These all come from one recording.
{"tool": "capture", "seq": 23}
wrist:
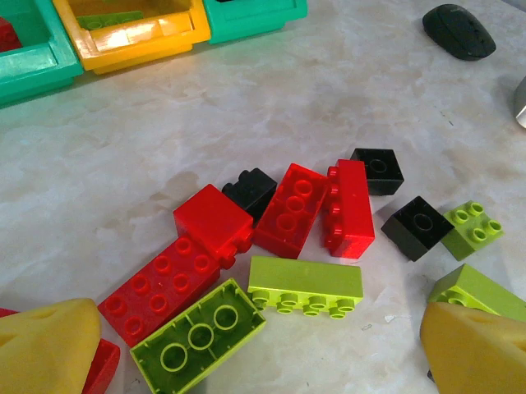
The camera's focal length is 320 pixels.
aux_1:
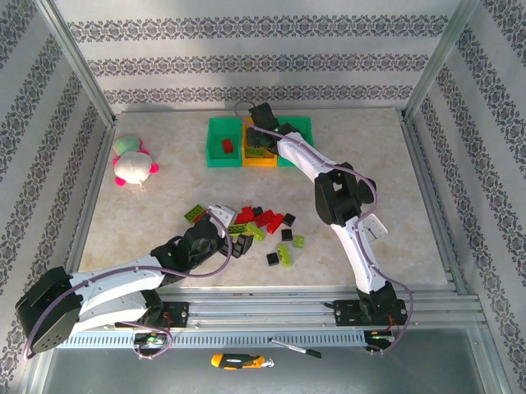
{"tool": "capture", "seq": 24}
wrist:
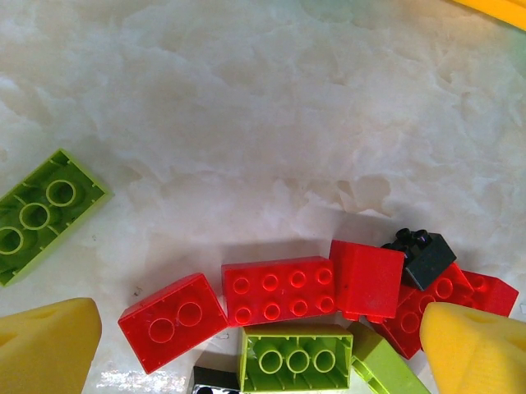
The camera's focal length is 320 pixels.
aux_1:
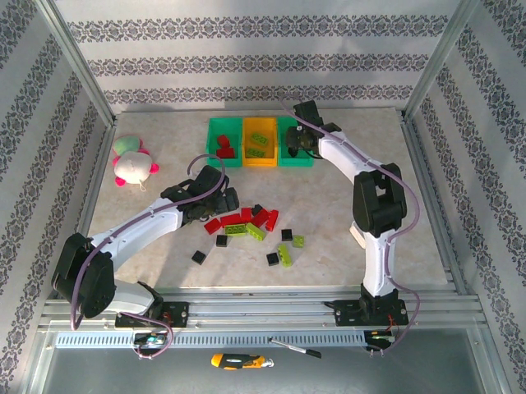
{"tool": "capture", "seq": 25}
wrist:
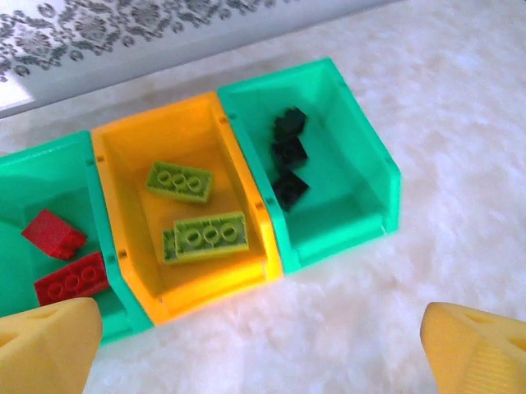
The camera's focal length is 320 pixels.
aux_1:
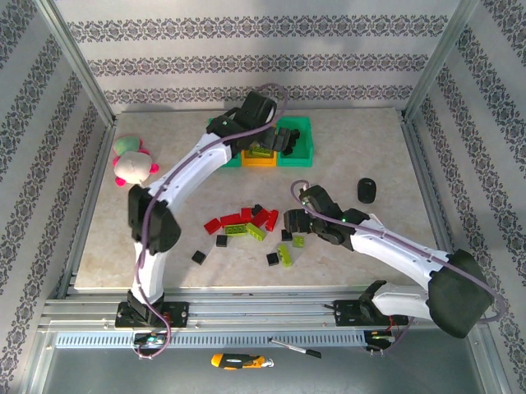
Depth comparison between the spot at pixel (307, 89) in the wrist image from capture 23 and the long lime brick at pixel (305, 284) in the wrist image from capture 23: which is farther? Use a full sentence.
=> Of the spot at pixel (307, 89) in the wrist image from capture 23 and the long lime brick at pixel (305, 284) in the wrist image from capture 23, the camera is farther from the spot at pixel (307, 89) in the wrist image from capture 23.
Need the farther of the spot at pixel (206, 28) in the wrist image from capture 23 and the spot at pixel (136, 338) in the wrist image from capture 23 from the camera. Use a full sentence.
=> Of the spot at pixel (206, 28) in the wrist image from capture 23 and the spot at pixel (136, 338) in the wrist image from capture 23, the more remote from the camera is the spot at pixel (206, 28) in the wrist image from capture 23.
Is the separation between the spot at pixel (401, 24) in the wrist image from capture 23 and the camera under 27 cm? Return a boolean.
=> False
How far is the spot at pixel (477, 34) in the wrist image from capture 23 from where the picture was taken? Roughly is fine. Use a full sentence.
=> The distance between the lens and the spot at pixel (477, 34) in the wrist image from capture 23 is 38 cm.
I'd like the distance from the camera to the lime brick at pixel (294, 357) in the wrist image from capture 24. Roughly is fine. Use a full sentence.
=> The depth at the lime brick at pixel (294, 357) in the wrist image from capture 24 is 18 cm.
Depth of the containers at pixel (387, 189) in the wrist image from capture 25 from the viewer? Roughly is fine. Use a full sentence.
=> The containers at pixel (387, 189) in the wrist image from capture 25 is at a depth of 29 cm.
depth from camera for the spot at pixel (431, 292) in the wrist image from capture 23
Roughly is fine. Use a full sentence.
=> The estimated depth of the spot at pixel (431, 292) in the wrist image from capture 23 from the camera is 21 cm.
